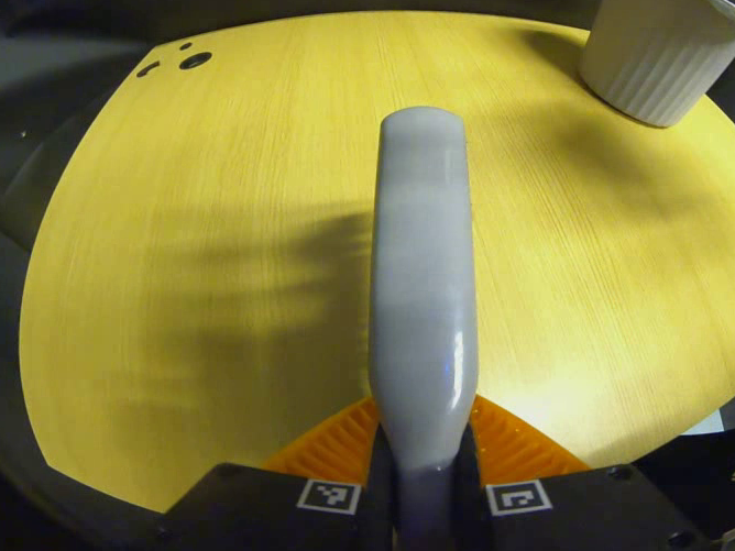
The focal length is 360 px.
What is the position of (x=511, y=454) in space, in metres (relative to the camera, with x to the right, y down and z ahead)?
(0.038, 0.060, 0.084)

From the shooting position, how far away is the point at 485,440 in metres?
0.09

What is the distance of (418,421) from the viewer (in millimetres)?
81

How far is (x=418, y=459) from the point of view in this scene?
83mm

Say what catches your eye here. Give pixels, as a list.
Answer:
- grey broom handle (424, 274)
- bin (659, 43)
- desktop (219, 219)

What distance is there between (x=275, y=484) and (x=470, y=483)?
1.95 inches

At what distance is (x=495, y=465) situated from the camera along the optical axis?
0.08 metres

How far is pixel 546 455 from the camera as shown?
0.260ft

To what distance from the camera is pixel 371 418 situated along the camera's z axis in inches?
4.36

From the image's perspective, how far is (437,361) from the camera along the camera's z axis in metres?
0.08

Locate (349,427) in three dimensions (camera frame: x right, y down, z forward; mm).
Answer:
(-8, 57, 107)

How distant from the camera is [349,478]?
0.269 feet
